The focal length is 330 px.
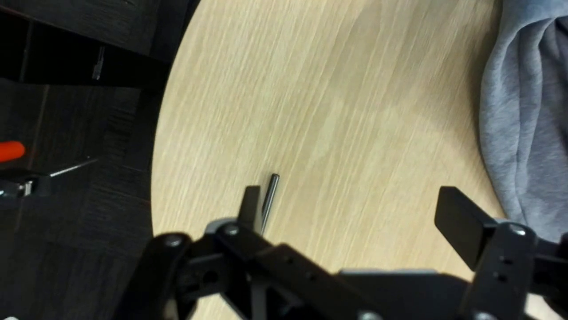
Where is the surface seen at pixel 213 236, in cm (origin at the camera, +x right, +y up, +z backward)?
(-2.6, -2.7, -11.5)

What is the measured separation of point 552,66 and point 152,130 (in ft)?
3.33

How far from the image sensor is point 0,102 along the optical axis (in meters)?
1.02

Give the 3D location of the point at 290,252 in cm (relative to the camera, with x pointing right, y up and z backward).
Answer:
(0.1, -2.7, -9.6)

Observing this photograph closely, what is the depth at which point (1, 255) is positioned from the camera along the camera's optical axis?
1.12 metres

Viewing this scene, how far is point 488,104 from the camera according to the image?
0.34m

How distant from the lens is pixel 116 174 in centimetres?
108.9

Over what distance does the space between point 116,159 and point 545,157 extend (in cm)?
111.2

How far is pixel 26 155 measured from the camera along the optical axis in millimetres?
1061

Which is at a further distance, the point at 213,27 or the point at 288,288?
the point at 213,27

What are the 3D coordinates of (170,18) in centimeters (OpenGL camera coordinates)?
(-36.1, 44.2, -101.6)

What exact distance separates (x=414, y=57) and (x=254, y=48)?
172 mm

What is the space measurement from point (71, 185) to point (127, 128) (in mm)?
278

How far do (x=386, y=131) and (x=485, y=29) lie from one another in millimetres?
150

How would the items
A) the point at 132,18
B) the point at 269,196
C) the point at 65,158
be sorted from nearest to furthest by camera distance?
the point at 269,196, the point at 132,18, the point at 65,158

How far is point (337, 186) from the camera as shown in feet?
1.23

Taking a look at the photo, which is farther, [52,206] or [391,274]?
[52,206]

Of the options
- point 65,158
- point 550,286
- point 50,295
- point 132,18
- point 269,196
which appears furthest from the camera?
point 50,295

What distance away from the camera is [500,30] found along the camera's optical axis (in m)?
0.32

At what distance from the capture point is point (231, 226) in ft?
0.38

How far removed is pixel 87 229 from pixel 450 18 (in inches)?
48.11

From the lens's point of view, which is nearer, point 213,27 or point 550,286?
point 550,286

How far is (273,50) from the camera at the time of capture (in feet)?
1.11
